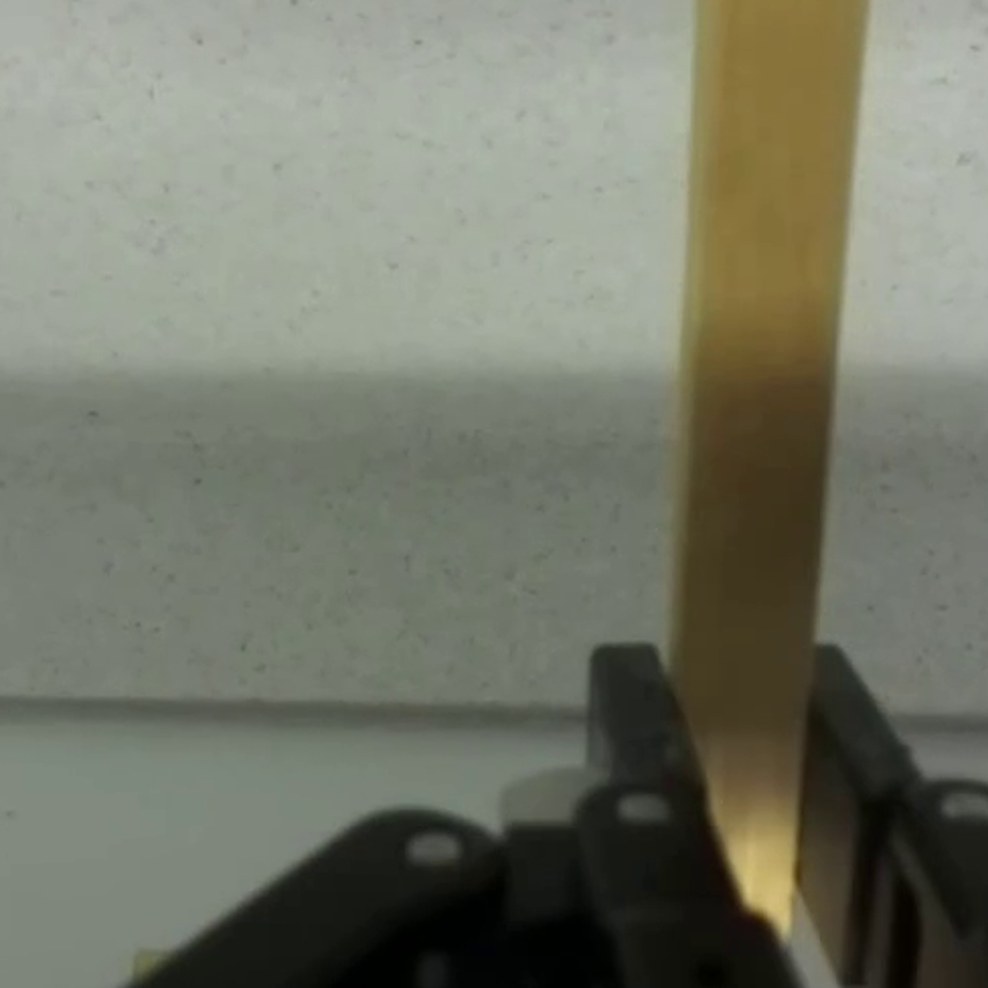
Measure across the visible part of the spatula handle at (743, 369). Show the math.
Physical size ≈ 1.4 cm
Edge pixels: (680, 365), (834, 375)
Size in pixels = √((834 − 680)² + (375 − 365)²) = 154 px
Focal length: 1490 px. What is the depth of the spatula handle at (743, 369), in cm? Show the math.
Depth = focal length × physical size ÷ size in pixels = 1490 × 1.4 ÷ 154 = 13.5 cm
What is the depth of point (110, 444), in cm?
52.2
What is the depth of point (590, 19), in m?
0.338
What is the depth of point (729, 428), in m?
0.141
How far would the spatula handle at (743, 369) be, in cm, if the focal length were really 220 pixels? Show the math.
Depth = focal length × physical size ÷ size in pixels = 220 × 1.4 ÷ 154 = 2.0 cm
